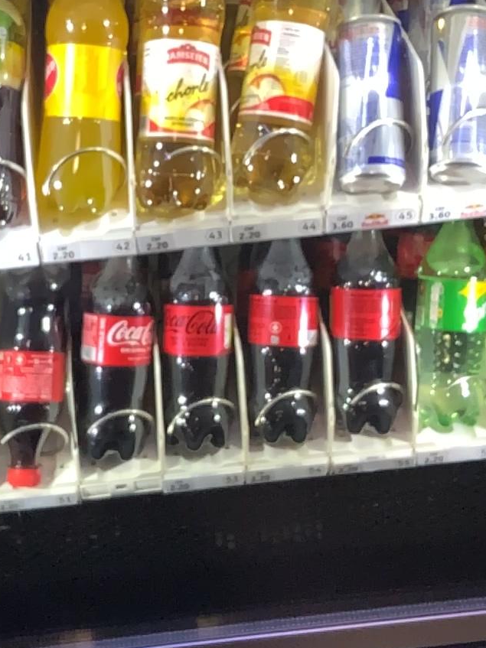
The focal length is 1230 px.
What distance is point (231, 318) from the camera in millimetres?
1160

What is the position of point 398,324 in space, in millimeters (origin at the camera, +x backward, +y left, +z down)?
(-1144, -142, 0)

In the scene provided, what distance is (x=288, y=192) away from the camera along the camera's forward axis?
3.39ft

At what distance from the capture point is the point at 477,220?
119cm

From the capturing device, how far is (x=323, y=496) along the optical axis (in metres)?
1.22

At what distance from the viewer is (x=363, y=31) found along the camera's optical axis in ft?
3.30

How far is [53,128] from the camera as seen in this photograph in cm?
96

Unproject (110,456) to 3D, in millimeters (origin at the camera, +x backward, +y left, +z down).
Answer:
(-1201, 128, 128)

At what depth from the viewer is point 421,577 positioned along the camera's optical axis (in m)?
1.04

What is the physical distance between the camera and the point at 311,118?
102 cm

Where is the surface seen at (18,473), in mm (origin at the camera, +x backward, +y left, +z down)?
(-1137, 207, 138)

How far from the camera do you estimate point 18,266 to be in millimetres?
1059
